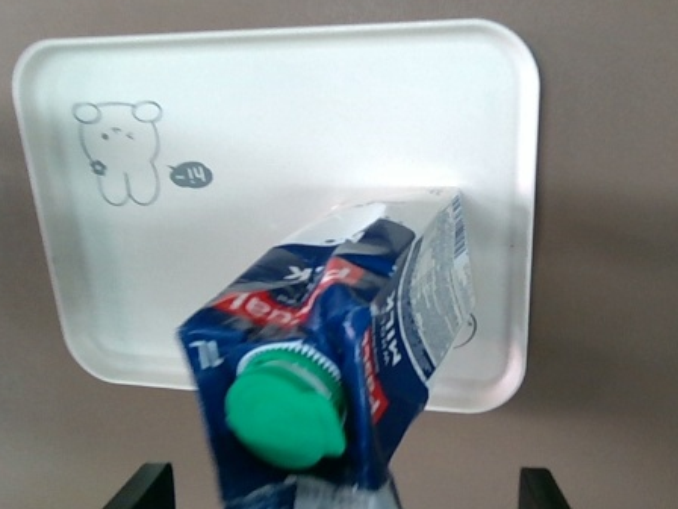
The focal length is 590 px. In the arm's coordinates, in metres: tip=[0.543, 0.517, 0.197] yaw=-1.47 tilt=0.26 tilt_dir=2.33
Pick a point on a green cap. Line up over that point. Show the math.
Green cap: pixel (285, 399)
Spot straight below the gripper: (352, 482)
Offset right in the picture ≈ -0.014 m
Offset up in the picture ≈ 0.032 m
Picture right, in the arm's axes = (cos(yaw), sin(yaw)) = (cos(-1.47), sin(-1.47)) = (0.101, -0.995)
Picture up, in the arm's axes = (-sin(yaw), cos(yaw)) = (0.995, 0.101)
Move = offset right × picture right + offset up × picture up = -0.014 × (0.101, -0.995) + 0.032 × (0.995, 0.101) = (0.030, 0.017) m
New position = tip + move = (0.543, 0.517) + (0.030, 0.017) = (0.573, 0.534) m
Distance to move = √(0.030² + 0.017²) = 0.034 m
Lined up already (within 0.02 m)? 0.034 ≥ 0.02, so no
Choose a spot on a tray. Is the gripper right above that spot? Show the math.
Tray: pixel (180, 152)
Spot straight below the gripper: (352, 482)
Offset right in the picture ≈ -0.156 m
Offset up in the picture ≈ 0.075 m
Picture right, in the arm's axes = (cos(yaw), sin(yaw)) = (cos(-1.47), sin(-1.47)) = (0.101, -0.995)
Picture up, in the arm's axes = (-sin(yaw), cos(yaw)) = (0.995, 0.101)
Move = offset right × picture right + offset up × picture up = -0.156 × (0.101, -0.995) + 0.075 × (0.995, 0.101) = (0.059, 0.163) m
New position = tip + move = (0.543, 0.517) + (0.059, 0.163) = (0.602, 0.680) m
Distance to move = √(0.059² + 0.163²) = 0.173 m
Lined up (within 0.02 m)? 0.173 ≥ 0.02, so no
